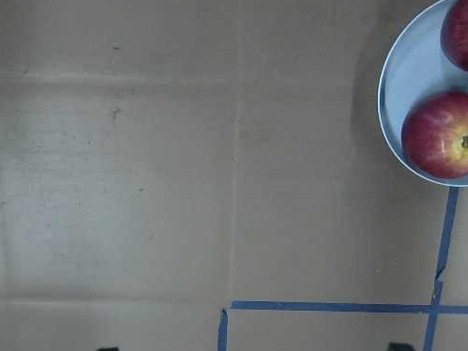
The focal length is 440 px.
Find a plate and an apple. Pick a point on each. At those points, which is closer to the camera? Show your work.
Plate: pixel (417, 71), depth ≈ 42.2 cm
Apple: pixel (451, 129), depth ≈ 37.4 cm
Depths: 37.4 < 42.2
Closer to the camera: apple
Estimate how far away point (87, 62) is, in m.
0.423
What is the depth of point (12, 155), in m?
0.442
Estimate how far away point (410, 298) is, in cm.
48.6
